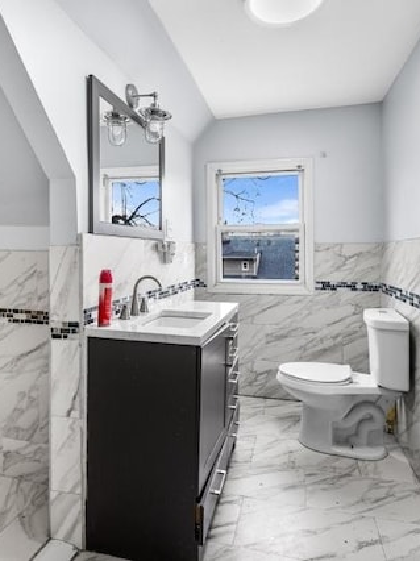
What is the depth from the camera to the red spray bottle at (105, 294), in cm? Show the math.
Edges: (106, 268), (104, 326)
Real size across the line of sight ≈ 25.2 cm
Size in pixels = √((106 − 104)² + (326 − 268)²) = 58 px
Focal length ≈ 380 px
Depth = focal length × real size ÷ size in pixels = 380 × 25.2 ÷ 58 = 165.1 cm
